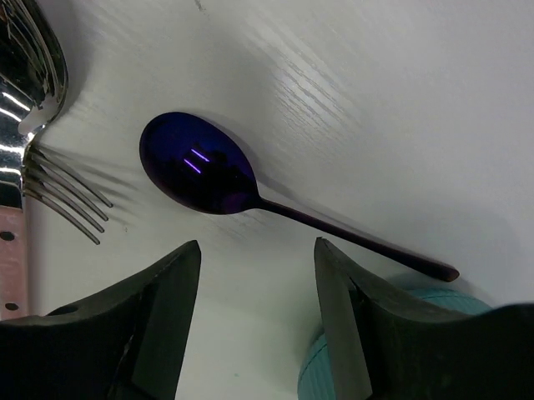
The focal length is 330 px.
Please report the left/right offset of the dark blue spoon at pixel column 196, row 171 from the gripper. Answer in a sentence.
The left-right offset of the dark blue spoon at pixel column 196, row 171 with respect to the end effector is 0.026 m to the left.

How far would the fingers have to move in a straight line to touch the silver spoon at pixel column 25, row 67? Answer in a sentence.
The gap from the gripper tips to the silver spoon at pixel column 25, row 67 is around 0.106 m.

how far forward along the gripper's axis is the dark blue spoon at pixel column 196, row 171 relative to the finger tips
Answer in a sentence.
Along the tool axis, the dark blue spoon at pixel column 196, row 171 sits beyond the tool tip by 0.022 m.

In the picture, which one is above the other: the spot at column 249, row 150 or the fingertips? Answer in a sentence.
In the picture, the spot at column 249, row 150 is above the fingertips.

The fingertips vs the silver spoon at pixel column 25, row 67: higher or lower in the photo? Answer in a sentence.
The fingertips are lower in the photo.

